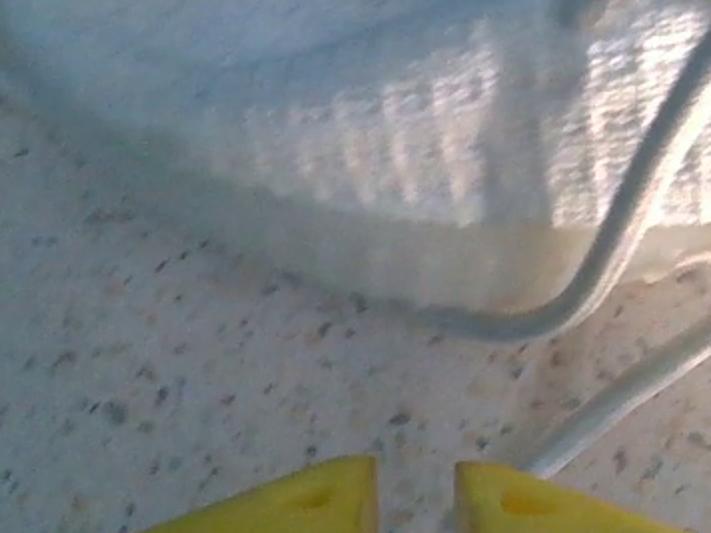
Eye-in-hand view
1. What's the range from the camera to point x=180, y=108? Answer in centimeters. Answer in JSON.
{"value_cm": 10.8}
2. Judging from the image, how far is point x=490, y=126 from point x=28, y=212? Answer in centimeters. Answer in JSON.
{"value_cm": 10.4}
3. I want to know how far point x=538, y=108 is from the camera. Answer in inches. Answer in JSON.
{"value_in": 3.6}
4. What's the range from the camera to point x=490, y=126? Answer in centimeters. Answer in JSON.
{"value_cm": 9.4}
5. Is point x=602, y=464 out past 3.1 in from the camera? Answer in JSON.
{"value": true}
